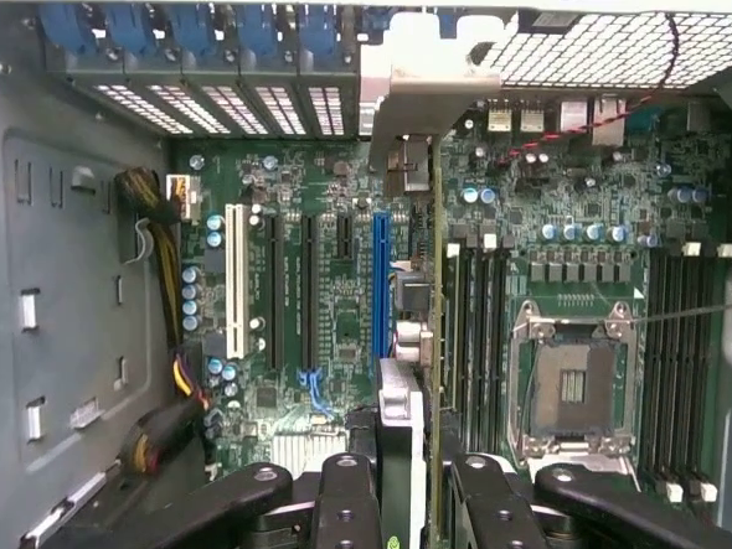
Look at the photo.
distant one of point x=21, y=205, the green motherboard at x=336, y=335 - The green motherboard at x=336, y=335.
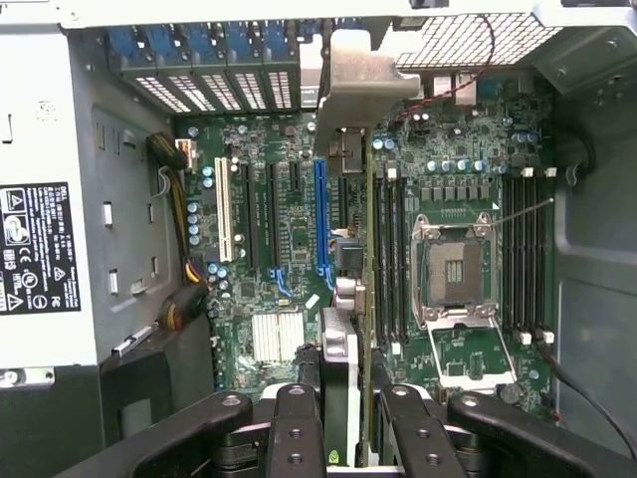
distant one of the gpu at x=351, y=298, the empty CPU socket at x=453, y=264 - The empty CPU socket.
